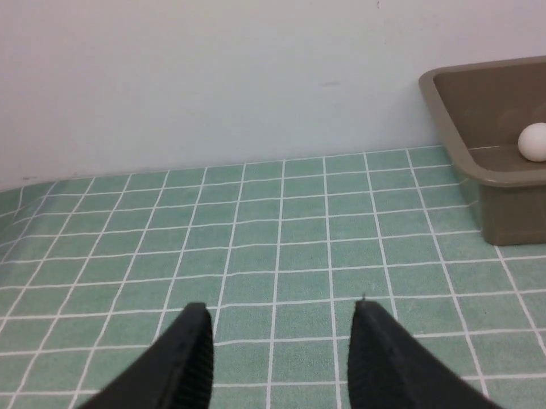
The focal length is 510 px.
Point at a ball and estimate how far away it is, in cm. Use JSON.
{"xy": [539, 140], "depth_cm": 51.8}
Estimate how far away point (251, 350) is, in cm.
39.1
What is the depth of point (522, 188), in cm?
39.1
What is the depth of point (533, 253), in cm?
43.6
